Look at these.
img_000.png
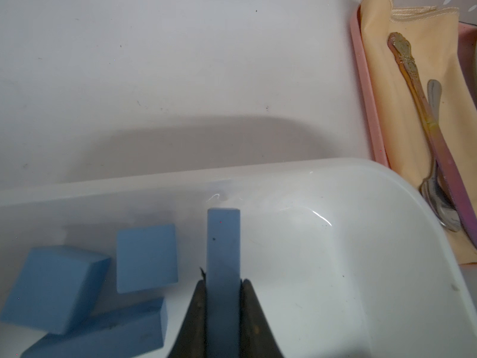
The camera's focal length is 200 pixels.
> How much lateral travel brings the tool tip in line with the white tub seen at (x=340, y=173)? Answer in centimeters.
6.7 cm to the right
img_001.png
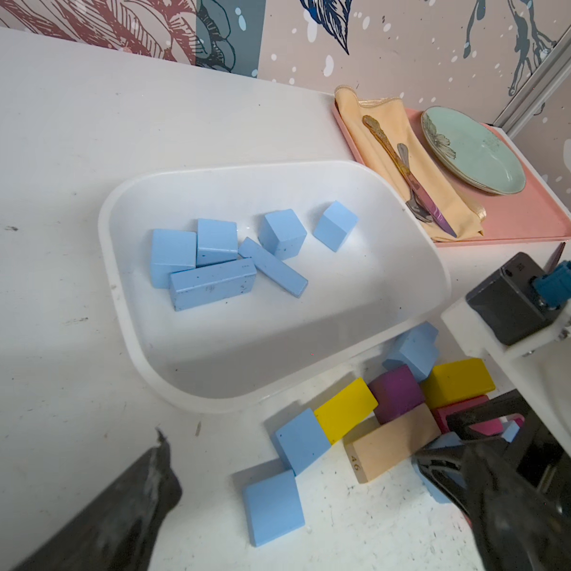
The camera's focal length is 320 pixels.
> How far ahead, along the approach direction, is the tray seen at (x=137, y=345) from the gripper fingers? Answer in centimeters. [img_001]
6.6 cm
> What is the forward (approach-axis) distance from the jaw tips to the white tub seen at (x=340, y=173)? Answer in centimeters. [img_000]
3.9 cm
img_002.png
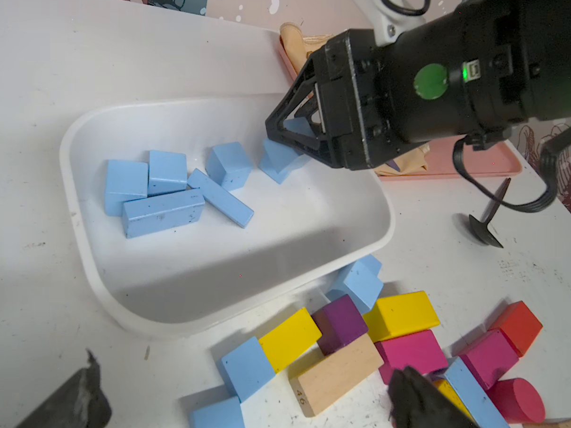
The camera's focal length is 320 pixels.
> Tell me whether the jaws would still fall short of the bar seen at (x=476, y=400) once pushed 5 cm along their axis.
yes
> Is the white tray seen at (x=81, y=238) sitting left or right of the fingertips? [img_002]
left
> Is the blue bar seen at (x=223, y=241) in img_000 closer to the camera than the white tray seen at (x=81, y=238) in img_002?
yes
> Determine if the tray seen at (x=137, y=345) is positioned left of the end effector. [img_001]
yes
